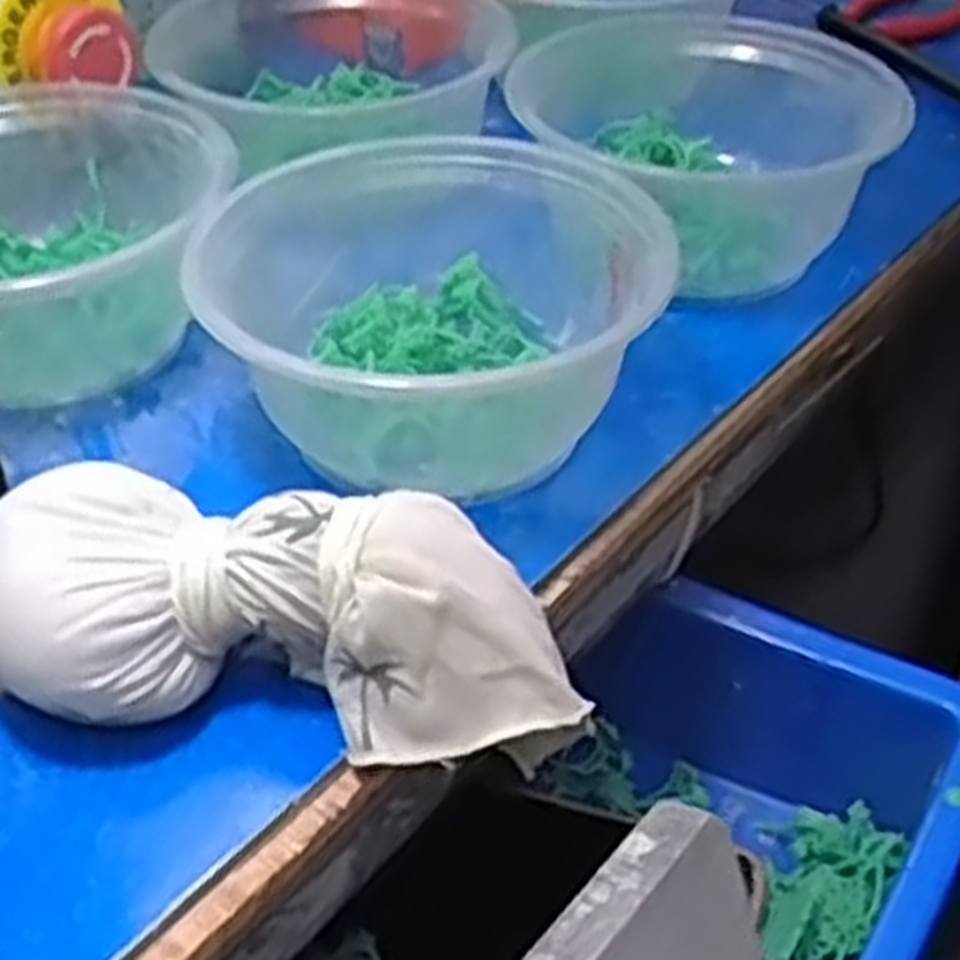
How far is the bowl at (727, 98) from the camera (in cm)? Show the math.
Edges: (506, 106), (916, 106)
Real size: about 14.6 cm
Size in the image = 916 - 506 = 410 px
Focal length: about 1330 px
Depth = focal length * real size / size in the image = 1330 * 14.6 / 410 = 47.4 cm
